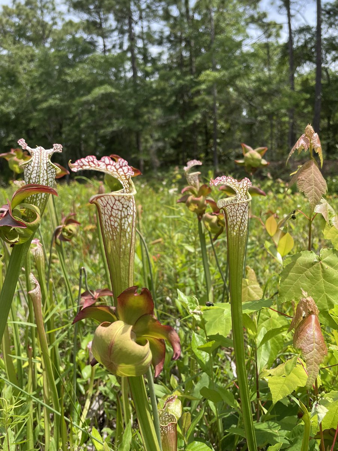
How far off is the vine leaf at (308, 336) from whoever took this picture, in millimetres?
Roughly 431mm.
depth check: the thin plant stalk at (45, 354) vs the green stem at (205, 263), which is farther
The green stem.
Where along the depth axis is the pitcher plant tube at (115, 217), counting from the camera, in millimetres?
Roughly 414mm.
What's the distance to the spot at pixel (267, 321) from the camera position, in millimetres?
Roughly 662mm.
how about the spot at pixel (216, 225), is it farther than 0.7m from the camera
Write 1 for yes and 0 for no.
1
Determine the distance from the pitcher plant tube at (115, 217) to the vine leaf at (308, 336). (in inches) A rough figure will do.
Roughly 10in.
